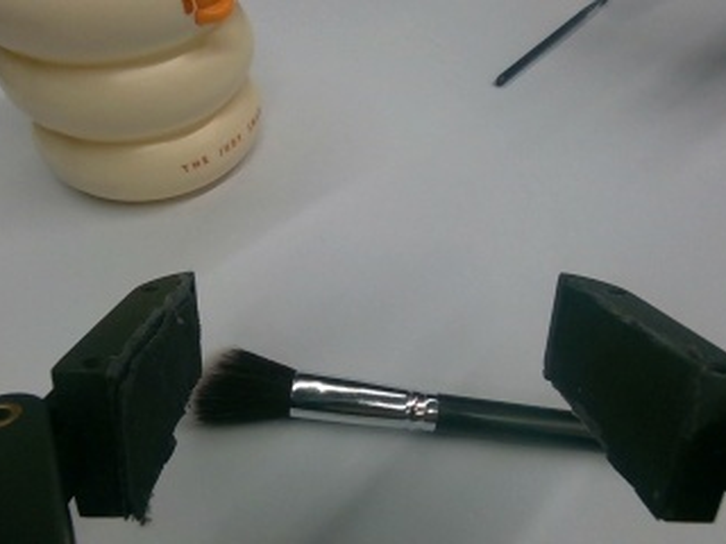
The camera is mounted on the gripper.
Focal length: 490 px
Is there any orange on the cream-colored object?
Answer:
Yes, there is a bit of orange near its top.
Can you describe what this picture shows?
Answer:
Two dark gripper jaws are spread apart over a fluffy brush with a silver band and dark handle on a pale surface, with a cream-colored ringed object and a thin dark stick-like item farther back.
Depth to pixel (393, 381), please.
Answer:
Roughly 175 millimeters.
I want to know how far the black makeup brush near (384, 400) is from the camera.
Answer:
Roughly 162 millimeters.
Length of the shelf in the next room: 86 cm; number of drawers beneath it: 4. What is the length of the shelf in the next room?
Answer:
86 cm
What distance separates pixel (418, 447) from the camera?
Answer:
Roughly 161 millimeters.
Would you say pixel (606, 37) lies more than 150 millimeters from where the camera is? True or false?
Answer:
True.
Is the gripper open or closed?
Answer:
The gripper is open.
